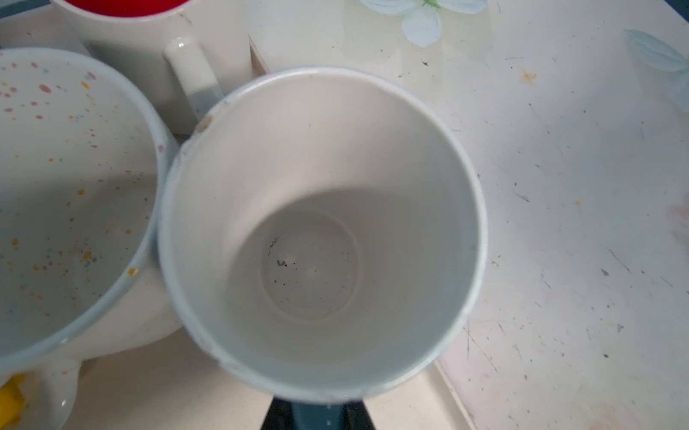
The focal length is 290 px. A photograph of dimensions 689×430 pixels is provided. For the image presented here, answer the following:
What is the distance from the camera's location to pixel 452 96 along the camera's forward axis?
23.2cm

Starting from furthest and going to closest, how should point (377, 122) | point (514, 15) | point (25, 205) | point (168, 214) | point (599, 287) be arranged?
point (514, 15) > point (599, 287) > point (25, 205) > point (377, 122) > point (168, 214)

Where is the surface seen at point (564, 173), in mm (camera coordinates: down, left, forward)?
(-28, -157, 227)

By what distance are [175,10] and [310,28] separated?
141 millimetres

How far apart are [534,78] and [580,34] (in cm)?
7.0

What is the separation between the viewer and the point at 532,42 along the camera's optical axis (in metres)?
0.26

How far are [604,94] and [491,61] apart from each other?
0.09 meters

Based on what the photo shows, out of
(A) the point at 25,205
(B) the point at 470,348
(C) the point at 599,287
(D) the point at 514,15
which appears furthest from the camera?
(D) the point at 514,15

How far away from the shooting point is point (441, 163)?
8.0cm

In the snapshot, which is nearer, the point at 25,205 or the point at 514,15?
the point at 25,205

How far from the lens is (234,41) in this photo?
0.14 meters

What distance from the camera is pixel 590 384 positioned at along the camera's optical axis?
0.602 feet

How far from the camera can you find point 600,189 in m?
0.23

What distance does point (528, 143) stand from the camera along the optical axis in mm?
230

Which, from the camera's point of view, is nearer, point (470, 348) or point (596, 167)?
point (470, 348)

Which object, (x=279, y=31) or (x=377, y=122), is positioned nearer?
(x=377, y=122)

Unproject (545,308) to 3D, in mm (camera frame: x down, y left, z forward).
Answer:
(55, -124, 193)

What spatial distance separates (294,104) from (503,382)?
0.603ft

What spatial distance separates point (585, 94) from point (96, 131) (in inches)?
12.99

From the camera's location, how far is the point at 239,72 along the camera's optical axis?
0.16 meters

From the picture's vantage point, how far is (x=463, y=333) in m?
0.18

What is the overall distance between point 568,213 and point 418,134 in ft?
0.63

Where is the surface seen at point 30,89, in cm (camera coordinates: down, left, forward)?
(-4.0, 10.7, 8.8)
